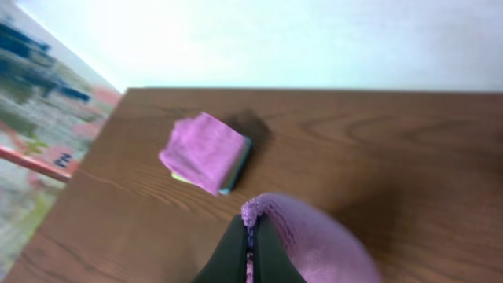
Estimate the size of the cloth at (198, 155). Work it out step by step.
Real size ≈ 13.5 cm
Edges: (185, 179), (218, 121)
Size in pixels = √((218 − 185)² + (179 − 121)²) = 67 px
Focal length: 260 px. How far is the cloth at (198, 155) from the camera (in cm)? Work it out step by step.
Depth = focal length × real size ÷ size in pixels = 260 × 13.5 ÷ 67 = 52.4 cm
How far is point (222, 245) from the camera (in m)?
0.068
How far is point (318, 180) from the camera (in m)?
0.497
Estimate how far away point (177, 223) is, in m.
0.575
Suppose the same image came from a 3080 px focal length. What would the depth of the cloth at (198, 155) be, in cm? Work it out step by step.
Depth = focal length × real size ÷ size in pixels = 3080 × 13.5 ÷ 67 = 620.6 cm
